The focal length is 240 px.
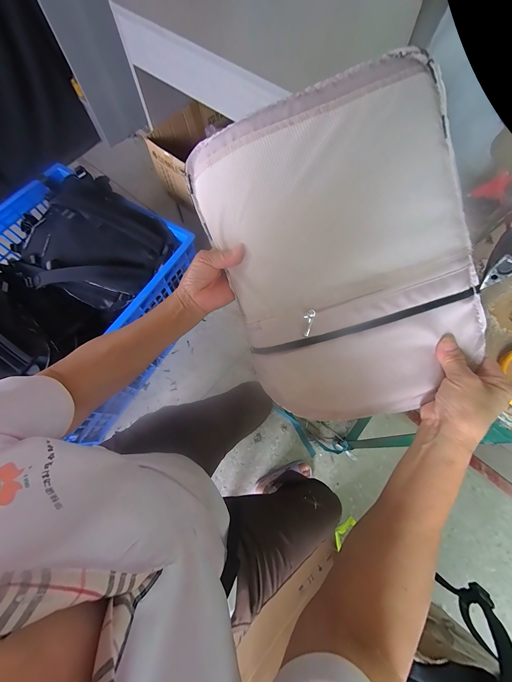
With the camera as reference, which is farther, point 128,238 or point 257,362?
point 128,238

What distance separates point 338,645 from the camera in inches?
8.16

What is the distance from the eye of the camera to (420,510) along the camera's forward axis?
228 millimetres

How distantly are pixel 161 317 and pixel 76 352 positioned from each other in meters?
0.116

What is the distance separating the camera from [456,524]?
3.000ft

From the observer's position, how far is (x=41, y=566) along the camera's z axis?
0.141m

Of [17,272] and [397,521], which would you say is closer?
[397,521]

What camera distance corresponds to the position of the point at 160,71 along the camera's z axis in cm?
84.3

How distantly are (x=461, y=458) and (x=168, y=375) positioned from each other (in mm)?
1065

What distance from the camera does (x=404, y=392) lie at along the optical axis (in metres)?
0.288

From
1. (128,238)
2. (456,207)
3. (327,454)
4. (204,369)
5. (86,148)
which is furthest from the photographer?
(86,148)

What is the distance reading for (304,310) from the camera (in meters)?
0.276

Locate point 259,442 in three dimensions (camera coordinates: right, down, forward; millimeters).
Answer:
(14, 421, 1006)

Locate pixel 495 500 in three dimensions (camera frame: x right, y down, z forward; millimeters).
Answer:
(928, 620, 943)

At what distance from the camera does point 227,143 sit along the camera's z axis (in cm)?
27.1

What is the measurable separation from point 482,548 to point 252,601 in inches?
39.34

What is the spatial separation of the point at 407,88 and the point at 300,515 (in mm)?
668

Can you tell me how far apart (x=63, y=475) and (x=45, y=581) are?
9.3cm

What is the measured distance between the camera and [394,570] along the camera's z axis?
21.8 cm

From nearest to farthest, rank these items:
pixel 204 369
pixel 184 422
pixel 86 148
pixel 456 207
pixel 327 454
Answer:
pixel 456 207 → pixel 184 422 → pixel 327 454 → pixel 204 369 → pixel 86 148

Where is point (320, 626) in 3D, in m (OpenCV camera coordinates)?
(0.059, 0.262, 0.223)

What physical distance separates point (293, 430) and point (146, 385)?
26.54 inches

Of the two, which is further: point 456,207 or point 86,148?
point 86,148
